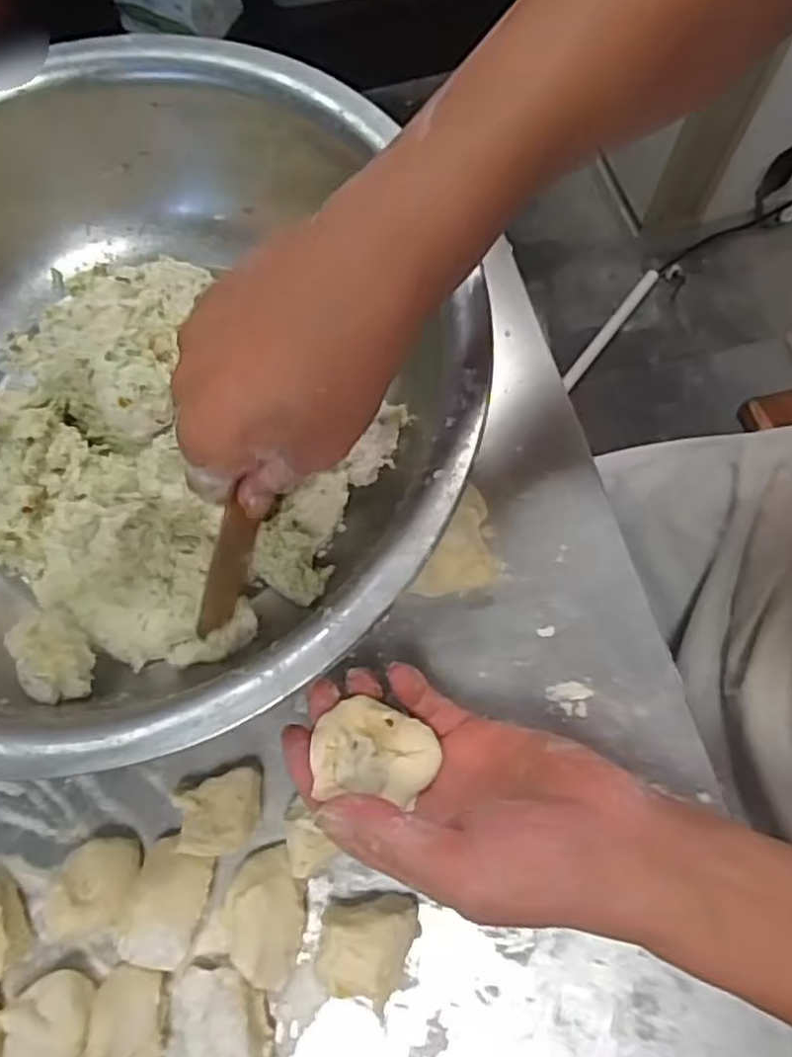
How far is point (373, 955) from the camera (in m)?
0.33
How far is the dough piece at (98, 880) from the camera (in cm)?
35.4
